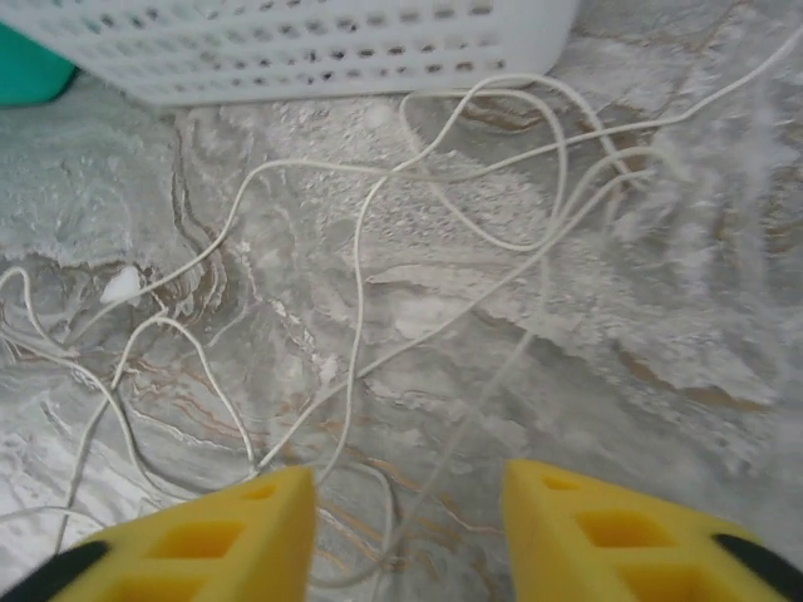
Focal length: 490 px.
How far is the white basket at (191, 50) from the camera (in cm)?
18.7
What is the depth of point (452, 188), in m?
0.174
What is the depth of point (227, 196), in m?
0.205
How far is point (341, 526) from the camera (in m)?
0.140
